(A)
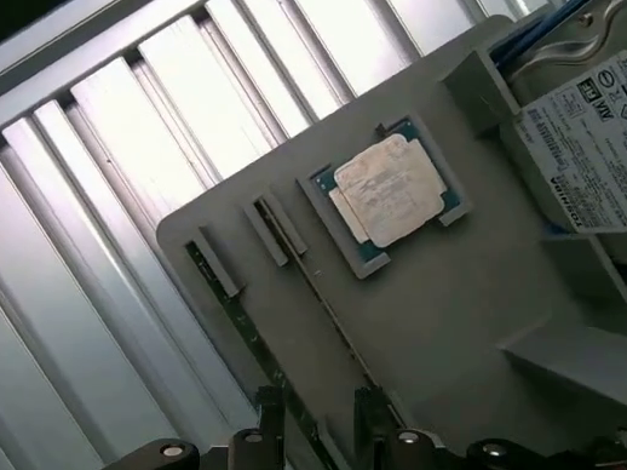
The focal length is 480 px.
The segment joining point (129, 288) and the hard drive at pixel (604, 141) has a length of 0.214 m.
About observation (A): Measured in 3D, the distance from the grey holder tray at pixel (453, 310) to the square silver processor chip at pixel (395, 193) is 0.067 m.
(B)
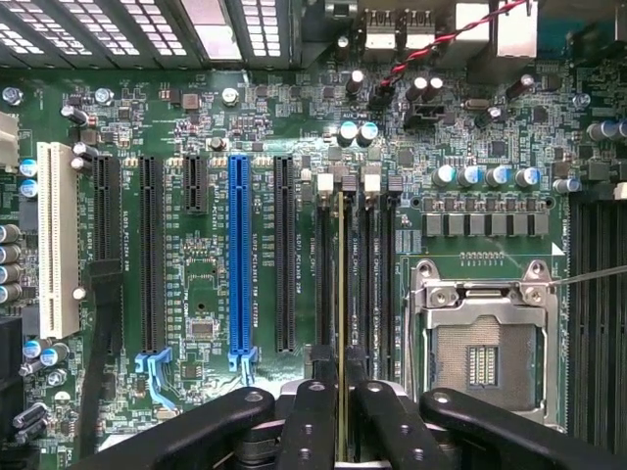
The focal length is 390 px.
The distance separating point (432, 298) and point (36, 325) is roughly 0.186 m.
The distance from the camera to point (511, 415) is 0.091 m.
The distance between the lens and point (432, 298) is 0.182 m.
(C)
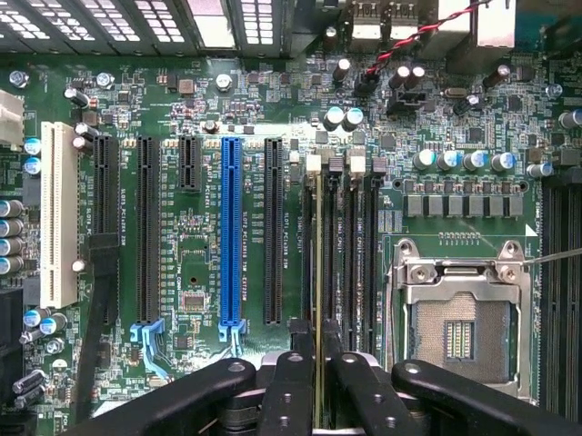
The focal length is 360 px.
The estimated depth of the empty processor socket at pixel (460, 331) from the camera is 0.184 m.
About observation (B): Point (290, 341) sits 0.181 m from the camera.
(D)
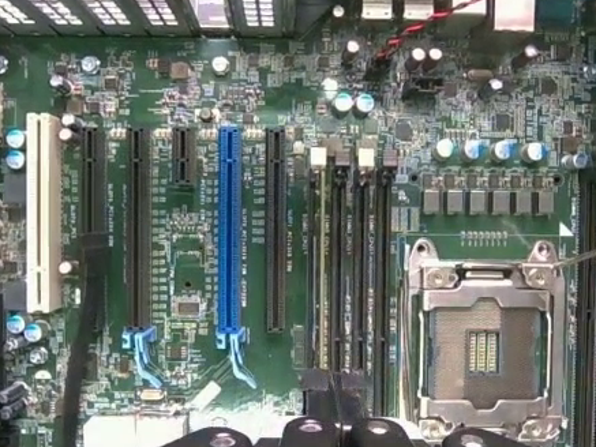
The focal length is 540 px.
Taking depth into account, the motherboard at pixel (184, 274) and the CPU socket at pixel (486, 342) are 0.143 m apart.
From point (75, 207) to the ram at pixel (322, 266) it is 0.116 m.
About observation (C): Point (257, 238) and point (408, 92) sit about 0.102 m from each other.
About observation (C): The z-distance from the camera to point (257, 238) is 0.181 m.
